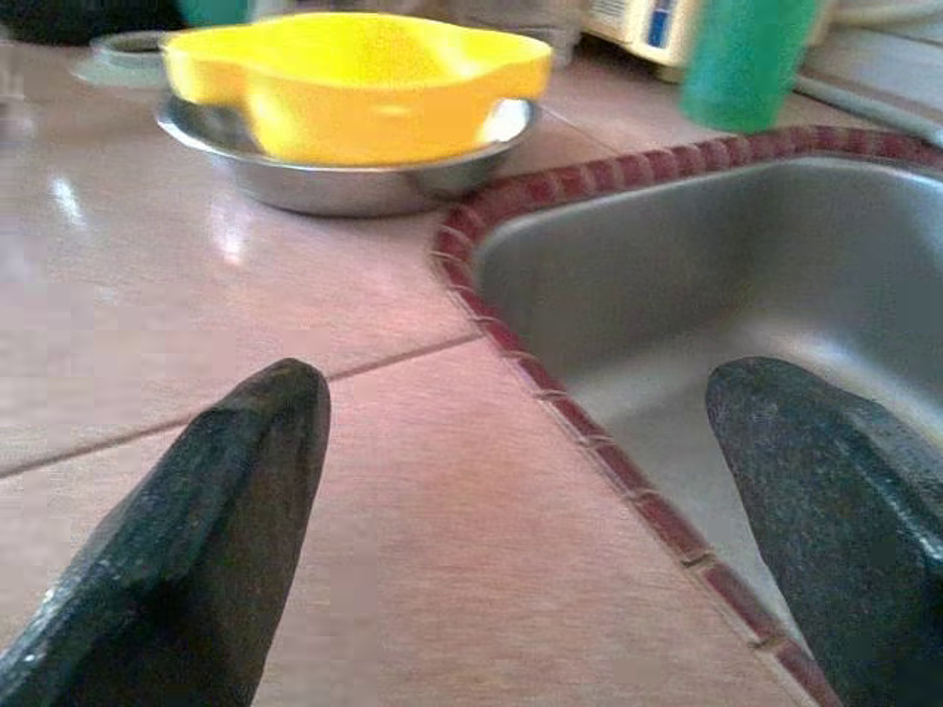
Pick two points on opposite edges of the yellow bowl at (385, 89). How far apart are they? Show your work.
Real size ≈ 14.6 cm
Endpoints: (173, 89), (542, 89)
Size in the image = 542 - 173 = 369 px
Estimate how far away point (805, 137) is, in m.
0.364
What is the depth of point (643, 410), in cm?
37.9
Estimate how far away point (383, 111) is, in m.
0.209
